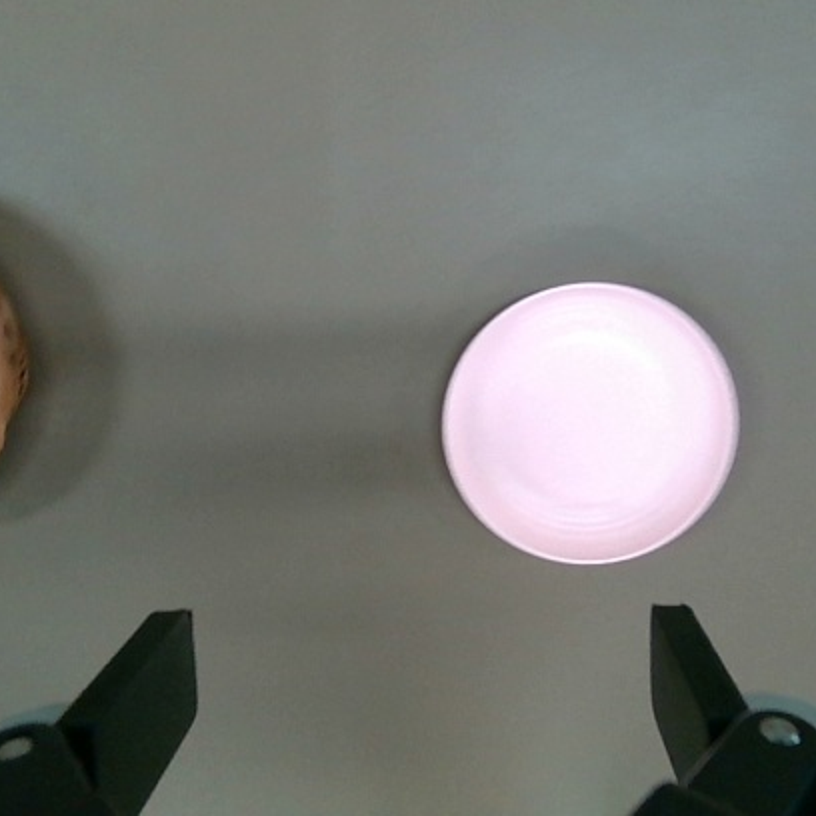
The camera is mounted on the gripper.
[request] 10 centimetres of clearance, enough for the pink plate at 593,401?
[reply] Nope.
